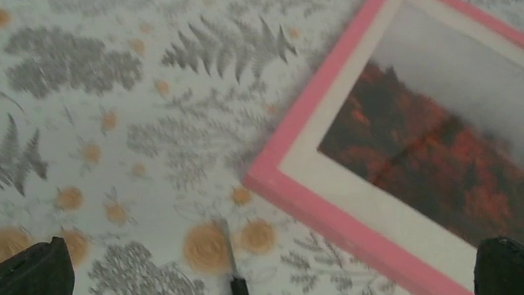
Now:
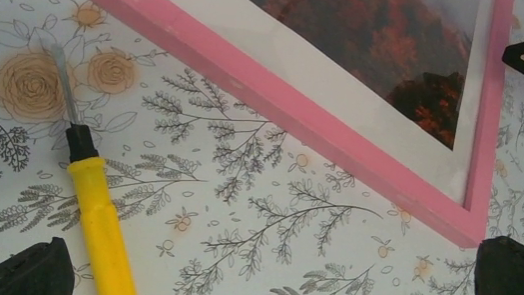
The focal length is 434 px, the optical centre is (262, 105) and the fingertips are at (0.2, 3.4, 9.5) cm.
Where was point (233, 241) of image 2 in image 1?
out of view
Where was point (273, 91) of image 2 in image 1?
[381, 249]
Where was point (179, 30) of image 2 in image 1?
[304, 203]
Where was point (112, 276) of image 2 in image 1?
out of view
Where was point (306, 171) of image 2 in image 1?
out of view
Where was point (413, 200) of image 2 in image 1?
out of view
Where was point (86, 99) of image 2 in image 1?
[241, 258]
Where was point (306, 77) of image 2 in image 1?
[409, 236]
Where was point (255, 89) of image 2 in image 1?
[365, 247]
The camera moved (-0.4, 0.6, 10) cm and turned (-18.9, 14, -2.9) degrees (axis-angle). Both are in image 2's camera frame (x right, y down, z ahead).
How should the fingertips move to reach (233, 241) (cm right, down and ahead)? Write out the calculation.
Match in image 1: out of view, so can't triangulate
Estimated depth ≈ 26.0 cm
Right of the camera = (x - centre x) × depth / focal length = (233 - 262) × 26.0 / 434 = -1.7 cm
Down from the camera = (y - centre y) × depth / focal length = (241 - 105) × 26.0 / 434 = 8.1 cm
From the fingertips = (right, down, depth) - fingertips = (-1.7, 8.1, 26.0) - (0.2, 3.4, 9.5) = (-1.9, 4.7, 16.5) cm
Would closing now pinch that exact spot? no
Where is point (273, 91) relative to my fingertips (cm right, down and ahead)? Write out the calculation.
Match in image 1: (381, 249)
Lens distortion: small
Without the rotation = (381, 249) rotated by (18.9, -14, 2.9) degrees = (265, 101)
Disparity in y = 101 - 91 = 10 px
Pixels from centre = 101 - 105 = -4 px
Depth = (focal length × move down - pixels from centre × move ahead) / disparity = (434 × 0.6 - (-4) × 10) / 10 = (260.4 - (-40)) / 10 = 300.4 / 10 = 30.0 cm
Right of the camera = (x - centre x) × depth / focal length = (273 - 262) × 30.0 / 434 = 0.8 cm
Down from the camera = (y - centre y) × depth / focal length = (91 - 105) × 30.0 / 434 = -1.0 cm
From the fingertips = (right, down, depth) - fingertips = (0.8, -1.0, 30.0) - (0.2, 3.4, 9.5) = (0.6, -4.4, 20.5) cm
Would closing now pinch that exact spot? no
